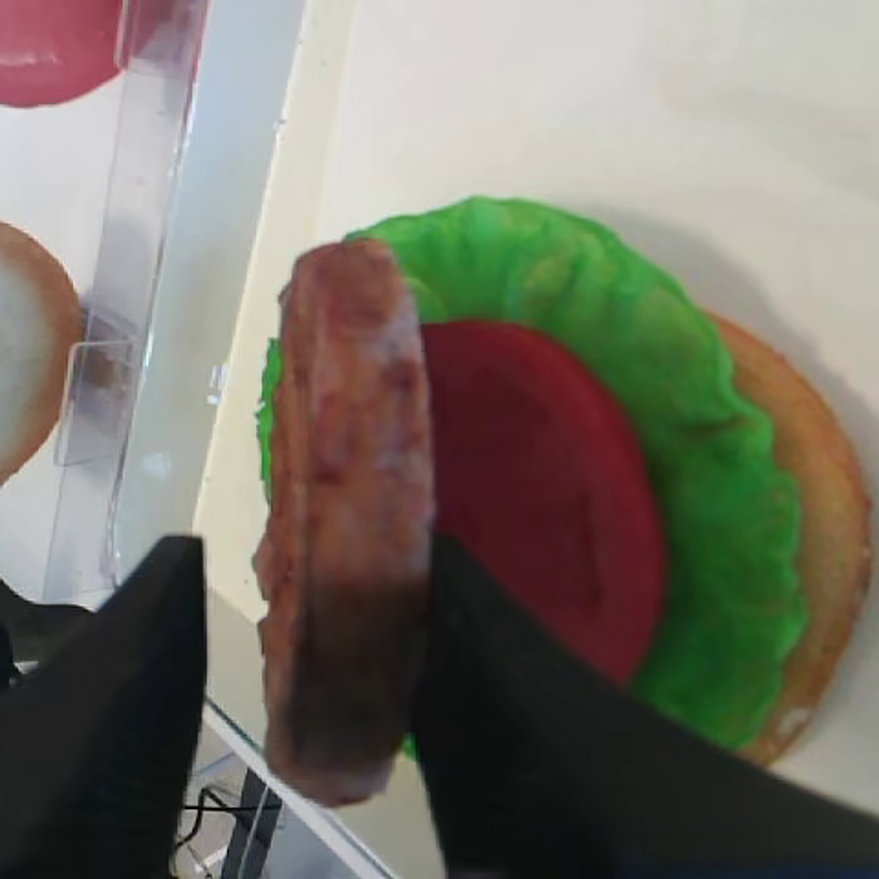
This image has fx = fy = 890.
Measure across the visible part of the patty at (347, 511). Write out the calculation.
Actual size ≈ 7.9 cm
Edge pixels: (325, 804), (368, 242)
Size in pixels = √((368 − 325)² + (804 − 242)²) = 564 px
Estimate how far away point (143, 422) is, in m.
0.250
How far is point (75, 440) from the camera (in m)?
0.304
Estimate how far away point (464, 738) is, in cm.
9.0
